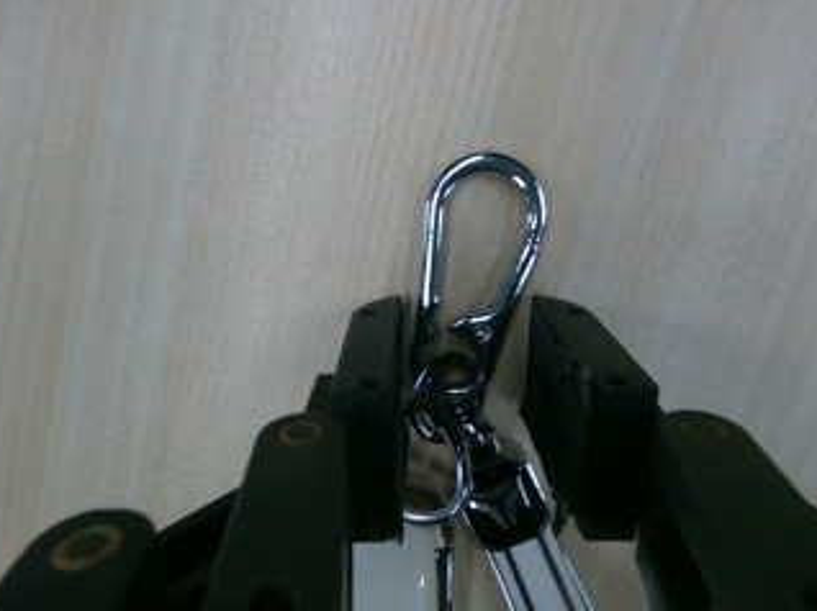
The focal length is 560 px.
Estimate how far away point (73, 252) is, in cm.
10.9
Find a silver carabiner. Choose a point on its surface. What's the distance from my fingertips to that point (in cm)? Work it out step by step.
Where the fingertips would meet: at (471, 340), depth: about 11.4 cm
Silver carabiner: at (481, 324), depth: about 10.5 cm
Forward = object depth - fingertip depth = 10.5 - 11.4 = -0.9 cm
Right of the fingertips: about 0.1 cm
Down from the fingertips: about -0.3 cm
Straight-line distance = sqrt(forward^2 + right^2 + down^2) = sqrt((-0.9)^2 + 0.1^2 + (-0.3)^2) = 1.0 cm
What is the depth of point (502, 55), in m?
0.10
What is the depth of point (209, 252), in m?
0.11
